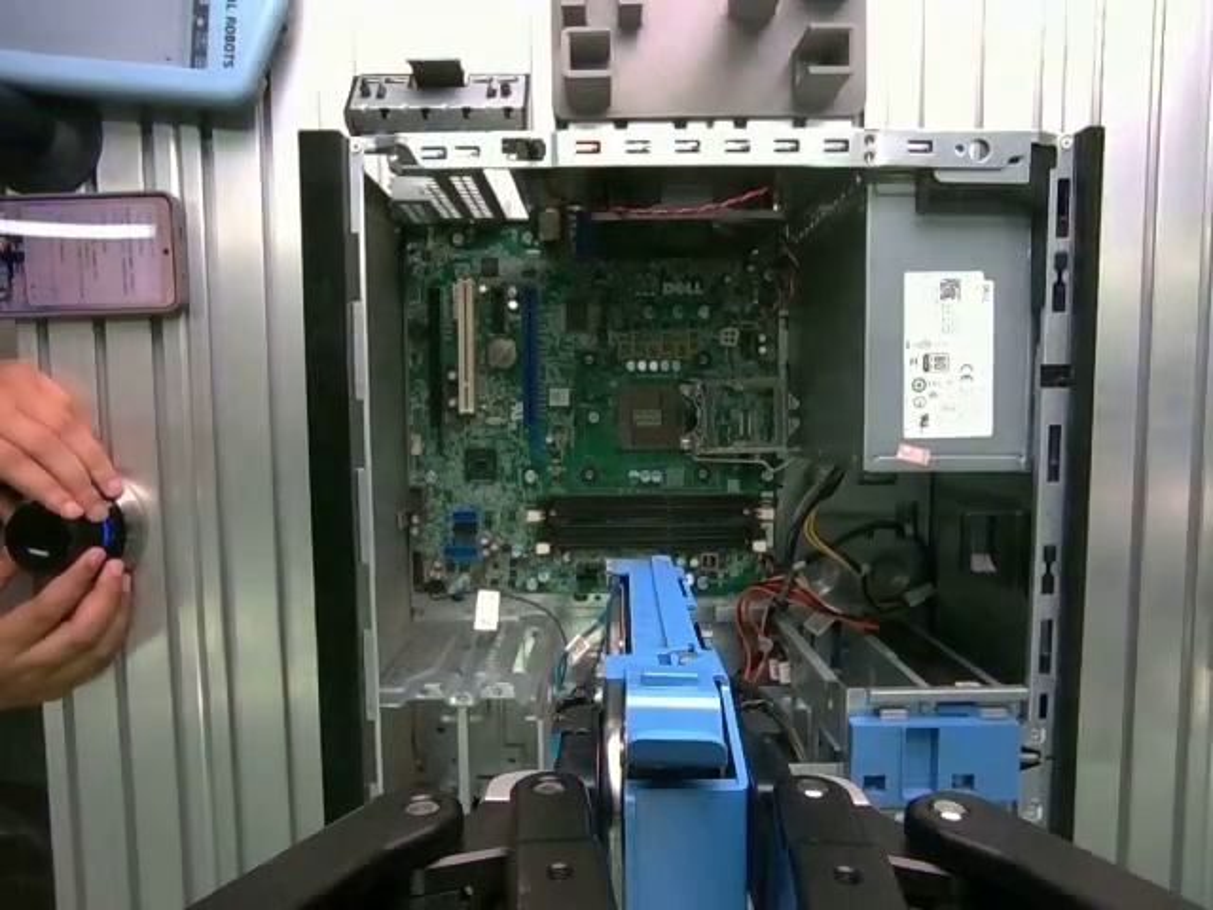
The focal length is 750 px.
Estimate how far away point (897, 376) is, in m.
0.352
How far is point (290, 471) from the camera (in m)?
0.514
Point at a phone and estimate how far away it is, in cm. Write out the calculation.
Pixel: (82, 254)
Edge pixels: (93, 194), (93, 315)
Apparent span = 315 - 194 = 121 px
Physical span ≈ 7.9 cm
Distance from the camera = focal length * physical span / apparent span = 750 * 7.9 / 121 = 49.0 cm
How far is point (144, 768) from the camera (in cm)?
52.7
